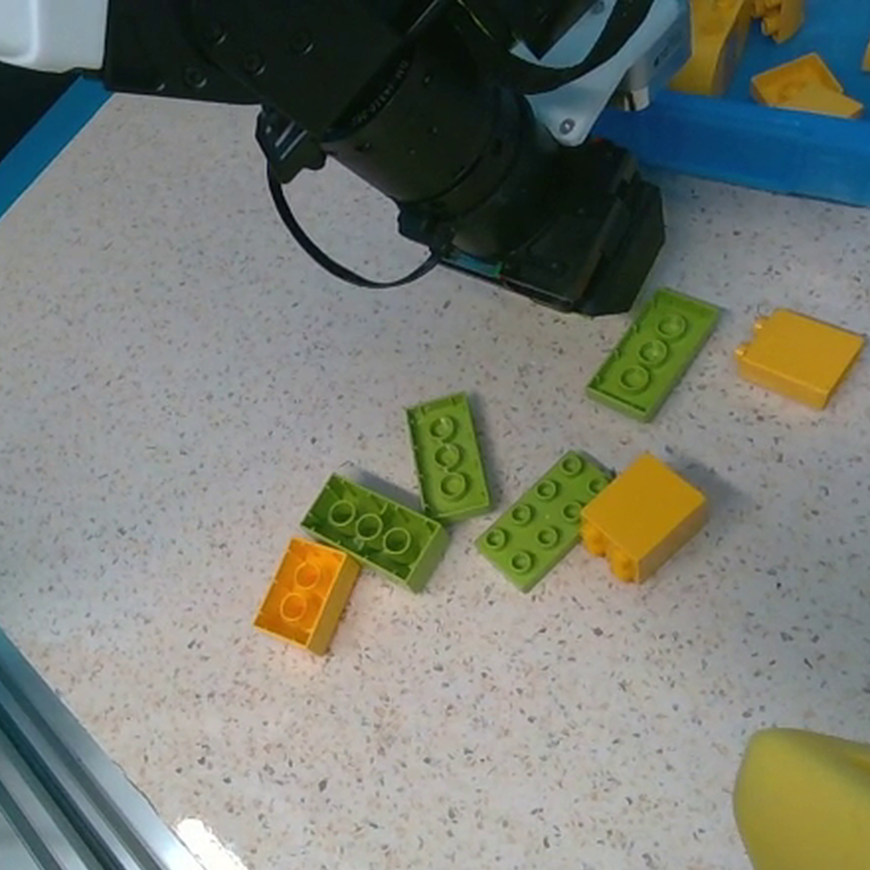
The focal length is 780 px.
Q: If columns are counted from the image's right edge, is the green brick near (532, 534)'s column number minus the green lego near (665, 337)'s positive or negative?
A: Positive
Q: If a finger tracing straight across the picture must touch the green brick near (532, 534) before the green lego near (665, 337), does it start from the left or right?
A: Left
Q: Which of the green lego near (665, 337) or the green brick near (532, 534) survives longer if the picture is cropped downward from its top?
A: The green brick
